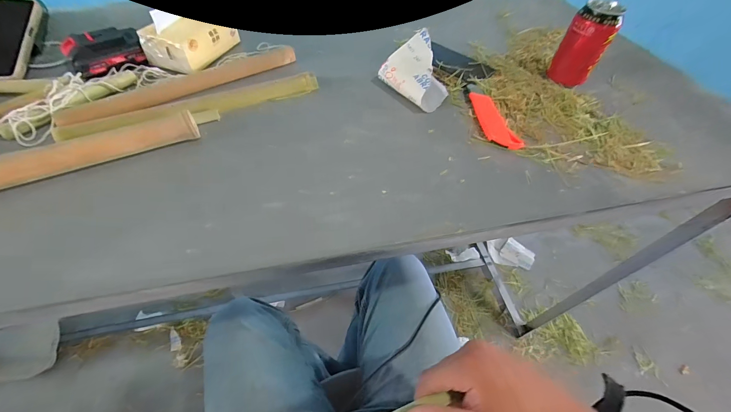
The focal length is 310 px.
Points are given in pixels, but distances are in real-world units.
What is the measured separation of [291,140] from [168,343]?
95.0 cm

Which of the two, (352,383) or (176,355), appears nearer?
(352,383)

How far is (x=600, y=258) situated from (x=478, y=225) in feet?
4.167

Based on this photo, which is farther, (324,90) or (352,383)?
(352,383)

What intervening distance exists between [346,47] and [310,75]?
0.136m

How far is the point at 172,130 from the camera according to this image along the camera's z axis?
1.240 feet

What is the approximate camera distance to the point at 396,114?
1.489ft

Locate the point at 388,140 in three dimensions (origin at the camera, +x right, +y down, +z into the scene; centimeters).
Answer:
(3.2, -9.0, 42.3)

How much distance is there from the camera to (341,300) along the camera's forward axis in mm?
1103

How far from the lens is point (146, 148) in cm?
38.5

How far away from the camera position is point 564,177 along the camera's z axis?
39.3 cm

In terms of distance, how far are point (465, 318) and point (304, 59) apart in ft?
3.268

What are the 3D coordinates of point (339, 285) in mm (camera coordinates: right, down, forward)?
(-94, 292, 1139)

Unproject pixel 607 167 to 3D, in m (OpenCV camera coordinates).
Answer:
(0.314, -0.050, 0.402)

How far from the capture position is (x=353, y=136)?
0.425 m

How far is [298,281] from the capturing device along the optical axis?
1.128 metres

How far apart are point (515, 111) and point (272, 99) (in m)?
0.366

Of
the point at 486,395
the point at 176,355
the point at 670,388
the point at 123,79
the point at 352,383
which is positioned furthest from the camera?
the point at 670,388

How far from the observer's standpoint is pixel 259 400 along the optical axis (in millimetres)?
459

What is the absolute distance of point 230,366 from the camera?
0.487 m

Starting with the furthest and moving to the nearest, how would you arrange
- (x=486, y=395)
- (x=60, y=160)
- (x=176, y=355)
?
1. (x=176, y=355)
2. (x=60, y=160)
3. (x=486, y=395)

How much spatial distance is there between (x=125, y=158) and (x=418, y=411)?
16.47 inches

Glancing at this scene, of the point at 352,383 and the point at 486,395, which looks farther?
the point at 352,383
